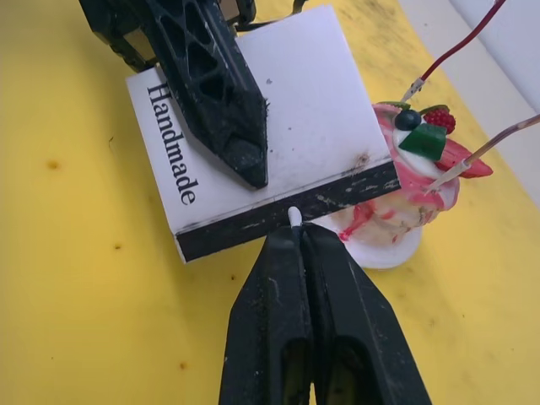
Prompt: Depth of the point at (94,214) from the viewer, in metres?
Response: 0.172 metres

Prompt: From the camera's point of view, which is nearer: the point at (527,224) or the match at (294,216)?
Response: the match at (294,216)

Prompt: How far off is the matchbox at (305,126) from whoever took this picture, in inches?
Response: 4.7 inches

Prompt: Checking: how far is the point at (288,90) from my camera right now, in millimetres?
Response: 121 millimetres

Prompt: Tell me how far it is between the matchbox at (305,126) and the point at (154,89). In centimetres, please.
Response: 6.0 centimetres

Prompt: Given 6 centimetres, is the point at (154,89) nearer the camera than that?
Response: no

